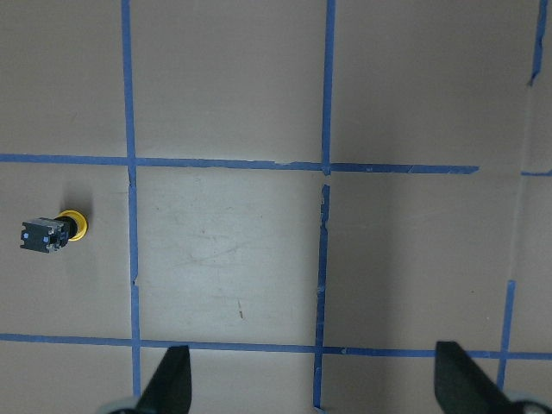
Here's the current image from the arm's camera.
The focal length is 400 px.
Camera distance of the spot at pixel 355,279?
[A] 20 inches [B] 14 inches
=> A
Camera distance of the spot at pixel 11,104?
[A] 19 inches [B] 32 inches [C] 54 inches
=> A
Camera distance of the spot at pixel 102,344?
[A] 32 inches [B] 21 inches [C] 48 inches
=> B
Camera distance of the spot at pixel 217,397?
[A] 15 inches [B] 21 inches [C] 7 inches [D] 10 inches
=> B
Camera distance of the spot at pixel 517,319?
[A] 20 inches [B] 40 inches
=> A
